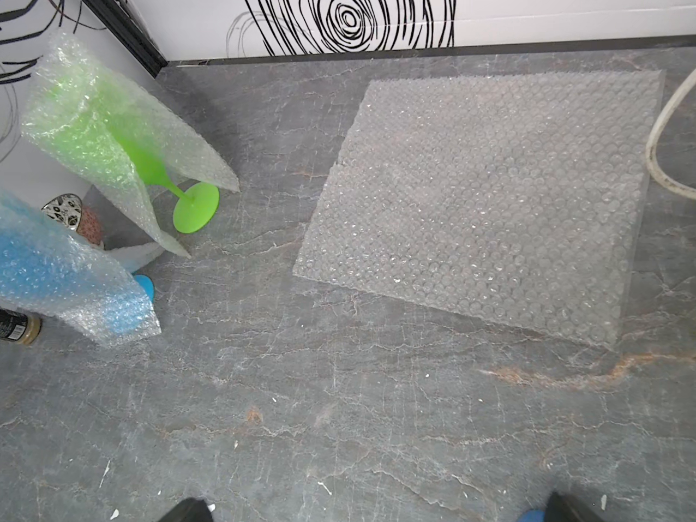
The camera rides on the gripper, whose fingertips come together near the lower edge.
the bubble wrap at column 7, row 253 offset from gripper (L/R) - Left: 32.8 cm
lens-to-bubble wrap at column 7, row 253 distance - 32.2 cm
